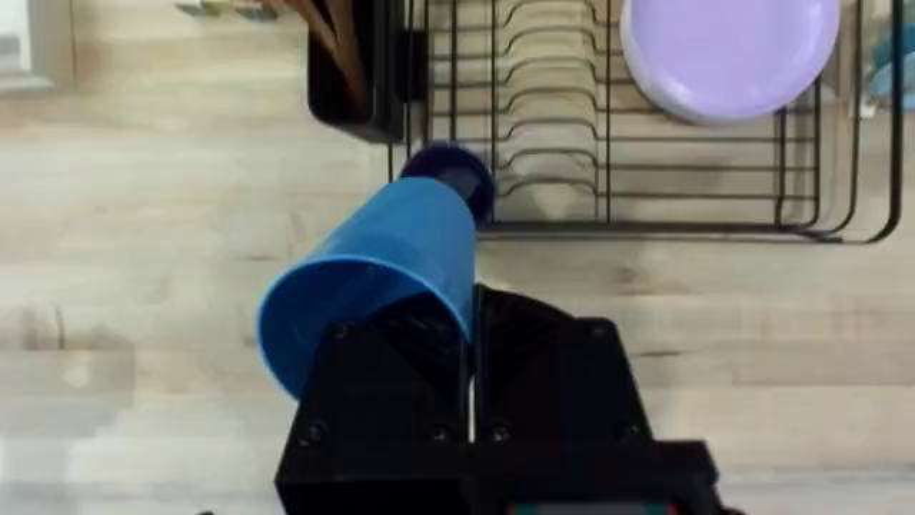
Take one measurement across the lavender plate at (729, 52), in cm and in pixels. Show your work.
Physical size ≈ 16.3 cm
Edge pixels: (626, 62), (827, 62)
Apparent size = 827 - 626 = 201 px
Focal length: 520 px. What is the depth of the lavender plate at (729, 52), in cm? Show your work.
Distance from the camera = focal length × physical size / apparent size = 520 × 16.3 / 201 = 42.2 cm
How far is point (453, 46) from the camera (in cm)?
51.7
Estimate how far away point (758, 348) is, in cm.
50.6
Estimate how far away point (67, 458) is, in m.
0.544
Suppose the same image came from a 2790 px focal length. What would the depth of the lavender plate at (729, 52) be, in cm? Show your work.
Distance from the camera = focal length × physical size / apparent size = 2790 × 16.3 / 201 = 226.3 cm
